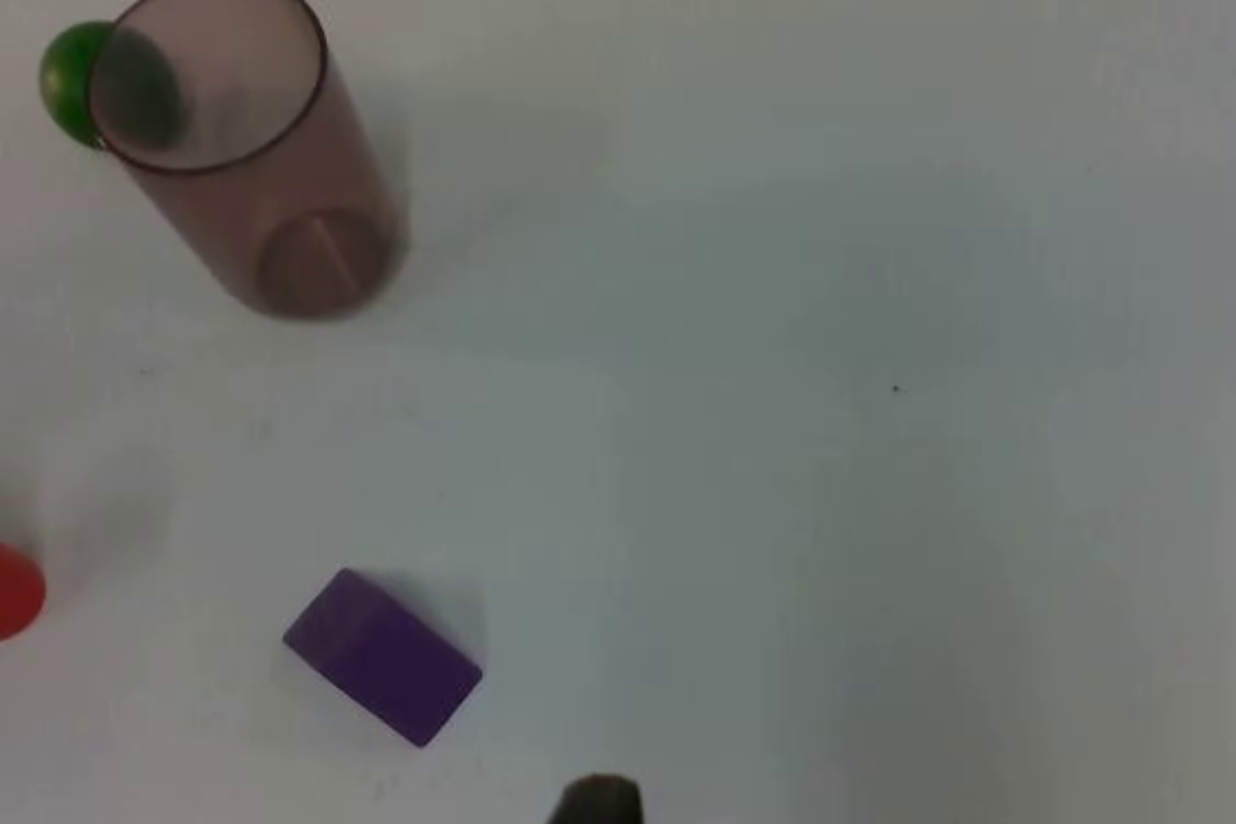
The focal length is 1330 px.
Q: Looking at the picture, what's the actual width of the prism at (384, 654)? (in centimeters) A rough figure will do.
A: 3 centimeters
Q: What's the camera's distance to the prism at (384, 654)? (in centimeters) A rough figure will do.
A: 38 centimeters
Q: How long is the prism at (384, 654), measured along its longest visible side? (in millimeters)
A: 56 millimeters
